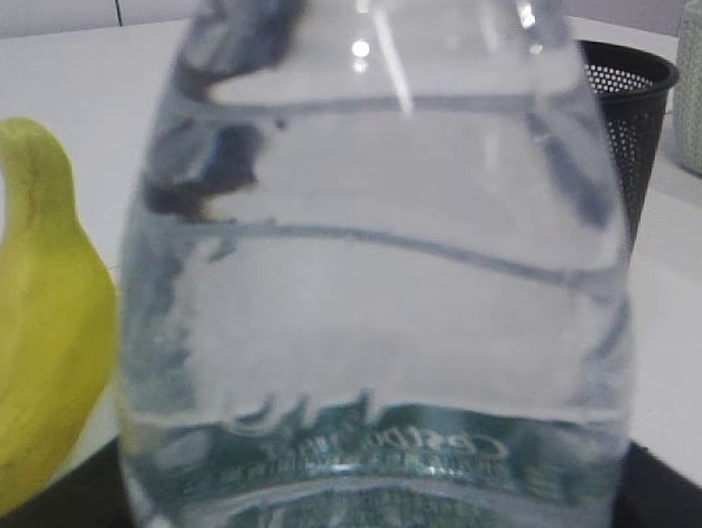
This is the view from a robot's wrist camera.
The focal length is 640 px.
dist the point at (628, 81) to the point at (26, 16) (centimetres): 72.7
extra camera distance the point at (689, 93) compared to the point at (88, 526) (centimetres): 30.1
3D distance between the point at (649, 62) and the point at (694, 350) (centimetres): 10.9
the point at (628, 81) depth from viewpoint (centimetres): 23.6
camera-to-point at (694, 350) distance (centimetres): 24.6
camera-to-point at (649, 62) distance (centimetres): 22.8
the point at (88, 526) → the point at (182, 42) length (centimetres): 69.9
